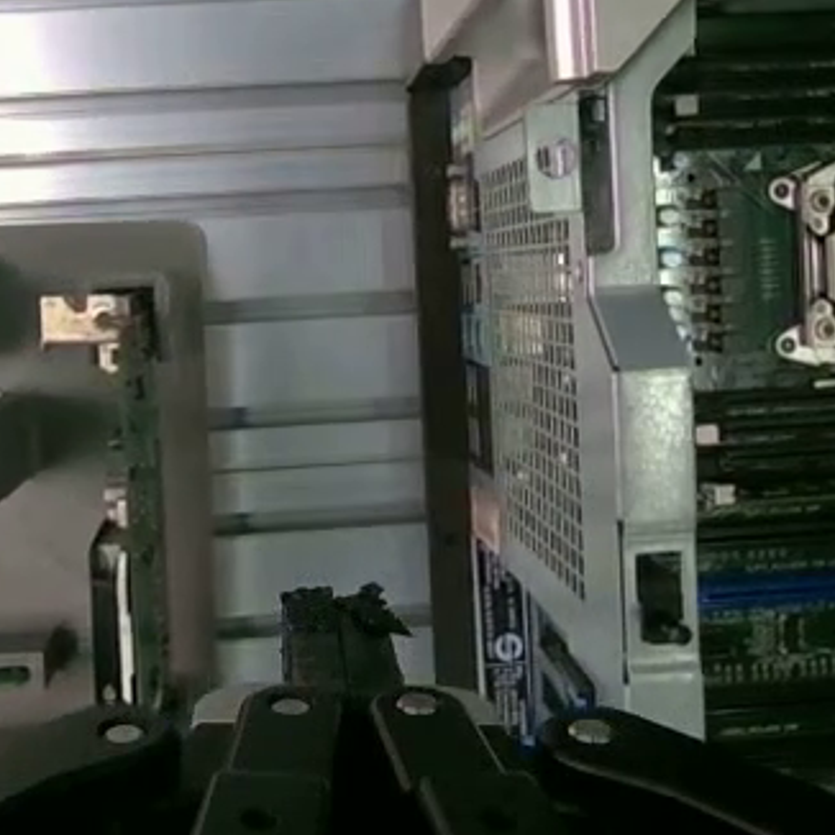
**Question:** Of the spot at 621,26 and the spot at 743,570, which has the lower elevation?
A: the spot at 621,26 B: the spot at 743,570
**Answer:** B

